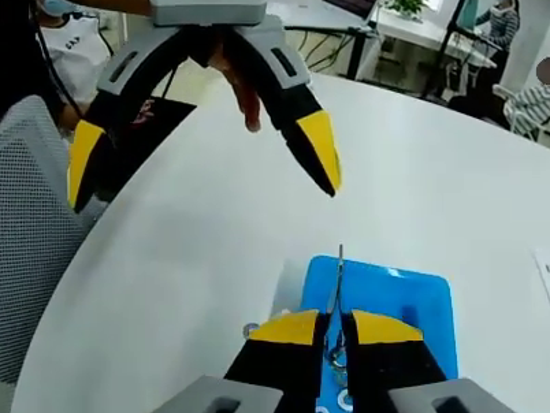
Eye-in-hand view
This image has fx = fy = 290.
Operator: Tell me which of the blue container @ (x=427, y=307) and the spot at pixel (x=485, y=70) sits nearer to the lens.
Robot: the blue container @ (x=427, y=307)
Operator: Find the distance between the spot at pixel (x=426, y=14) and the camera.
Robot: roughly 283.0 centimetres
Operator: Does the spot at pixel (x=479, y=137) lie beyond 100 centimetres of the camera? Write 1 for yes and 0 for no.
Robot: 0
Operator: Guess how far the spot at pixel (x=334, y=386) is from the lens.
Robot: roughly 19.5 centimetres
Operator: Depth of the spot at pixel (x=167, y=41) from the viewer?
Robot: roughly 15.2 centimetres
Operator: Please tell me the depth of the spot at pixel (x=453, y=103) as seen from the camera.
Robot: roughly 169.8 centimetres
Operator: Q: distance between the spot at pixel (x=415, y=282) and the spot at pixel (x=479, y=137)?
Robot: roughly 50.7 centimetres
